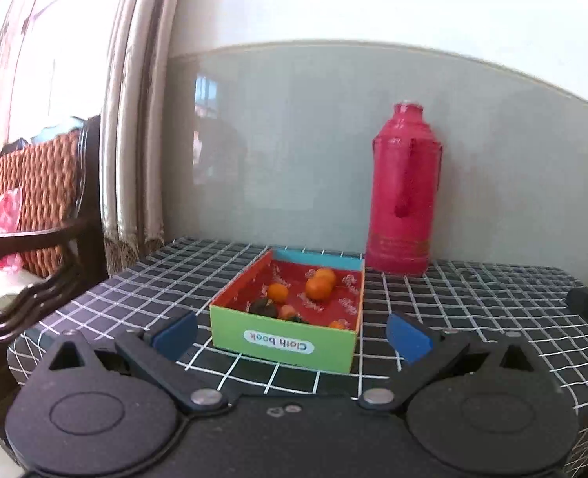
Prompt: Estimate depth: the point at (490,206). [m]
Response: 0.644m.

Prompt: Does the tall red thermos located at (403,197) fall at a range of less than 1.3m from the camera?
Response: Yes.

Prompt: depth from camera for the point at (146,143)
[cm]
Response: 68.7cm.

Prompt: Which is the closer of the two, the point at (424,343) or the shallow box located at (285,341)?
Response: The point at (424,343).

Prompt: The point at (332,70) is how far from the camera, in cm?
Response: 65.8cm.

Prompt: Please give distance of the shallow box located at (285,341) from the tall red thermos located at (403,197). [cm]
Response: 37.5cm.

